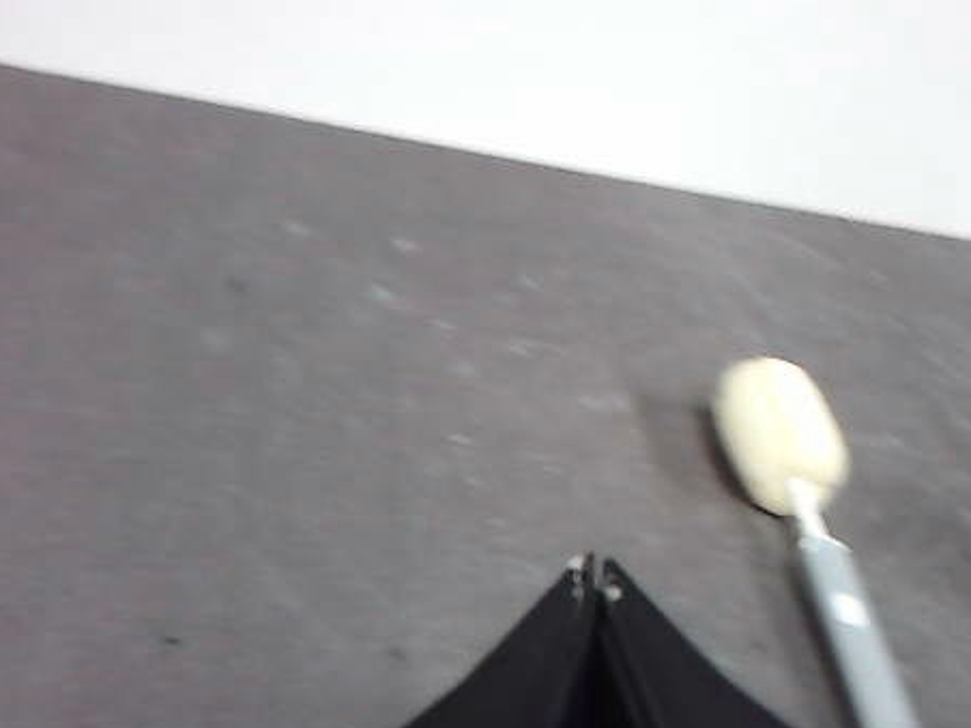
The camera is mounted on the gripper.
Is the cup brush at pixel (819, 527) rightward of where the gripper currently is? Answer yes or no.
yes
The cup brush at pixel (819, 527): how far in front of the fingers, along the direction the hand points? (Unit: millimeters)
around 287 millimetres
